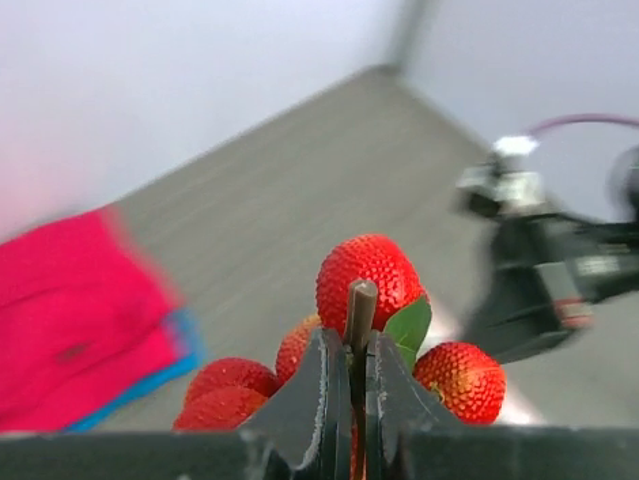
What's the straight distance from point 409,257 over to the strawberries at 369,286? Reply in plain English.
The segment joining point 409,257 and the strawberries at 369,286 has a length of 24.5 inches.
What's the straight distance from point 628,23 over to point 362,257? Reply in plain English.
The segment joining point 628,23 and point 362,257 has a length of 28.6 inches.
What's the straight distance from point 386,70 over to point 627,71? Reply in plain English.
The segment joining point 386,70 and point 627,71 has a length of 16.5 inches.
What's the straight distance from point 261,200 over to point 632,283? Reply in plain English.
The segment joining point 261,200 and point 632,283 has a length of 19.6 inches.
